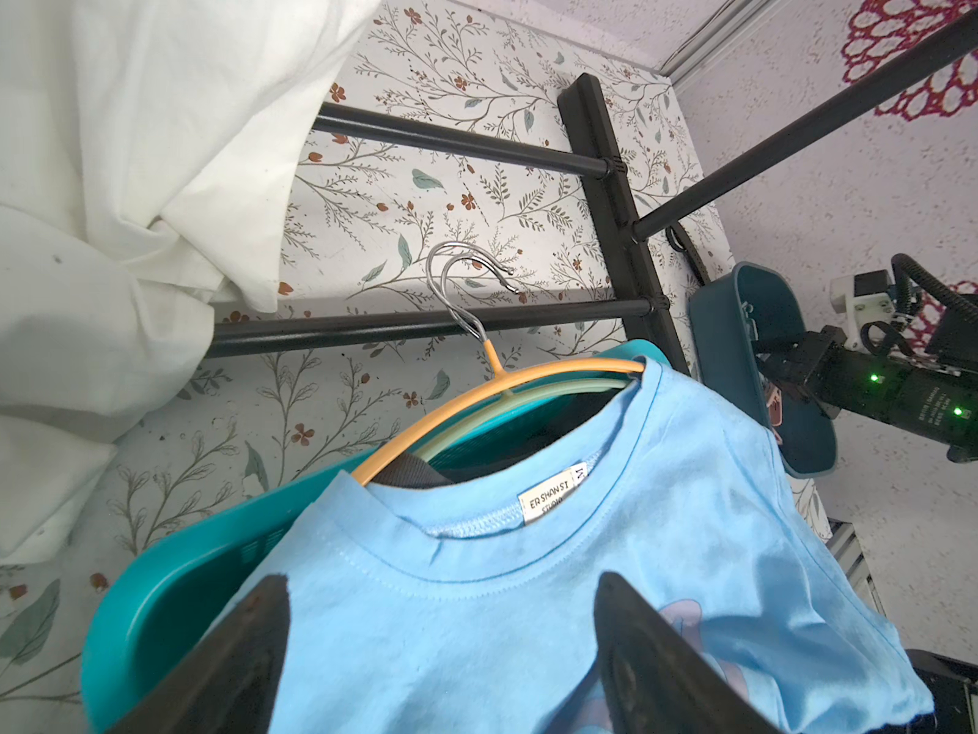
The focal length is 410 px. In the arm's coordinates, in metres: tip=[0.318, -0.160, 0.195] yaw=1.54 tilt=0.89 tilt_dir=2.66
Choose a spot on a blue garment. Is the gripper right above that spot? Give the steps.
Blue garment: at (441, 597)
Where the gripper would land: (368, 562)
Offset right in the picture: about 0.032 m
Offset up in the picture: about -0.015 m
Picture right, in the arm's axes = (cos(yaw), sin(yaw)) = (cos(1.54), sin(1.54)) = (0.031, 1.000)
Picture up, in the arm's axes = (-sin(yaw), cos(yaw)) = (-1.000, 0.031)
Move = offset right * picture right + offset up * picture up = 0.032 * (0.031, 1.000) + (-0.015) * (-1.000, 0.031) = (0.016, 0.032) m
Goal = tip + move = (0.318, -0.160) + (0.016, 0.032) = (0.334, -0.128) m
Distance to move = sqrt(0.016^2 + 0.032^2) = 0.036 m
Lined up (within 0.02 m)? 0.036 >= 0.02, so no
